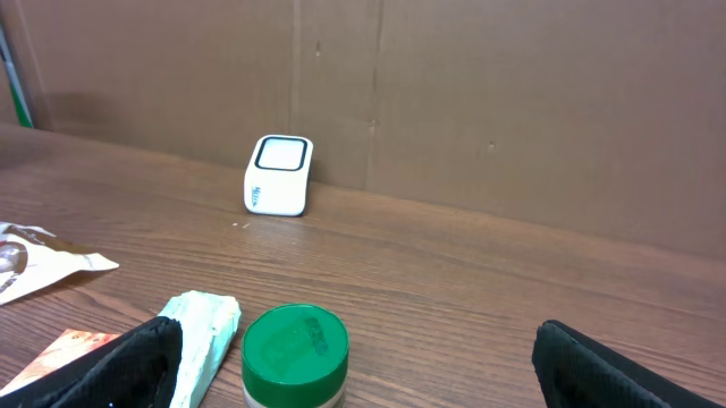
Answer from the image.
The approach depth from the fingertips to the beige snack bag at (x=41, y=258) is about 9.1 inches.
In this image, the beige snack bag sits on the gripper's left.
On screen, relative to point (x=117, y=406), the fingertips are higher.
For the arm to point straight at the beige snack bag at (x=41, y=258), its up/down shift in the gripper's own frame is 5.1 inches down.
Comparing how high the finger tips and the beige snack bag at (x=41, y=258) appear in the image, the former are lower.
